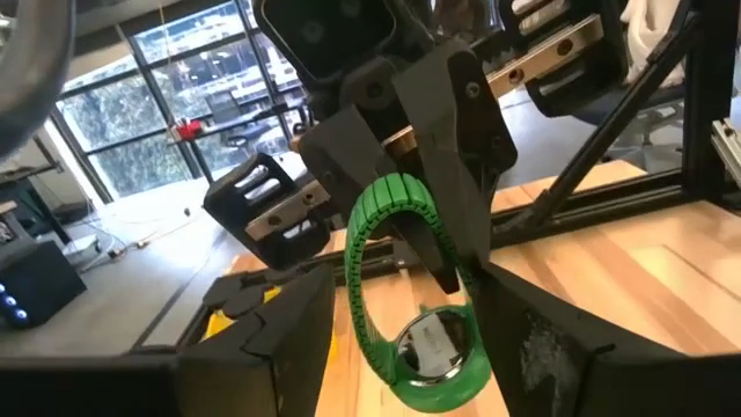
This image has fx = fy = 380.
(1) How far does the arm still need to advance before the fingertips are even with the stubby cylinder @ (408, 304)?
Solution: 31.6 cm
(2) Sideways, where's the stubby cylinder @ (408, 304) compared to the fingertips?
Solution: right 3.4 cm
